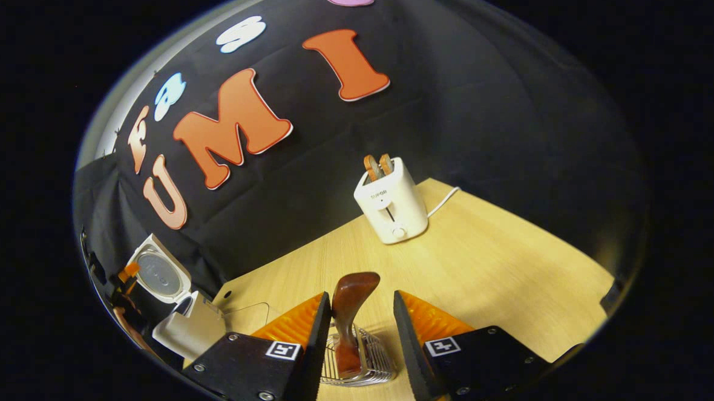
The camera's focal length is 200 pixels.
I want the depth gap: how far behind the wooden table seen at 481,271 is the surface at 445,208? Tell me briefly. About 0.209m further away.
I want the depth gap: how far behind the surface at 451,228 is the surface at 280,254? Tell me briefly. About 0.256m further away.
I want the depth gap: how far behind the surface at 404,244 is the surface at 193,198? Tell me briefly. About 0.082m further away.
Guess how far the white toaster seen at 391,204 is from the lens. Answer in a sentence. The camera is 0.383m from the white toaster seen at 391,204.
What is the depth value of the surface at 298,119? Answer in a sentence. The surface at 298,119 sits about 0.465m away.
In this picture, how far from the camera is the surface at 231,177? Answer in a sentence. The depth is 0.492m.
